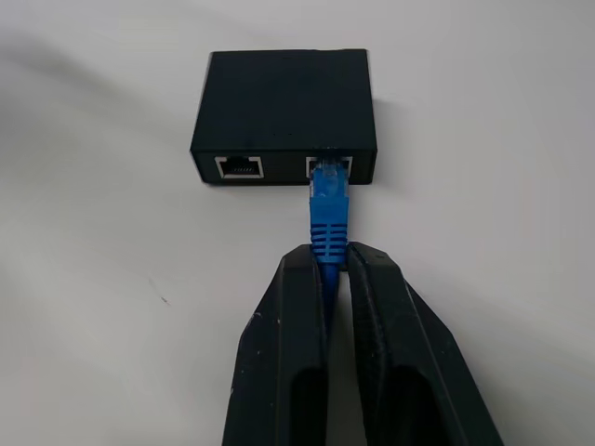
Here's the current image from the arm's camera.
<question>Which has the larger depth value, the spot at pixel (387,207) or the spot at pixel (396,321)? Answer in JSON.</question>
<answer>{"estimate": "spot at pixel (387,207)"}</answer>
<question>Which has the larger depth value, the small black box located at (284,111) or the spot at pixel (328,270)? Answer in JSON.</question>
<answer>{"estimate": "small black box located at (284,111)"}</answer>
<question>Tell me how far it is between the spot at pixel (328,270) and the small black box located at (284,111). (in centimeters) Answer in JSON.</question>
<answer>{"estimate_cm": 5.3}</answer>
<question>How far are the spot at pixel (401,219) and the spot at pixel (219,216) from each other (centimeters)? Answer in JSON.</question>
<answer>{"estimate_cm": 5.8}</answer>
<question>what is distance of the spot at pixel (242,198) to the camera
(in centimeters) Answer in JSON.</question>
<answer>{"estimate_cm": 12.2}</answer>
<question>How far is the spot at pixel (418,207) from me, looking through this camera (centimeters)? Answer in JSON.</question>
<answer>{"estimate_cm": 12.1}</answer>
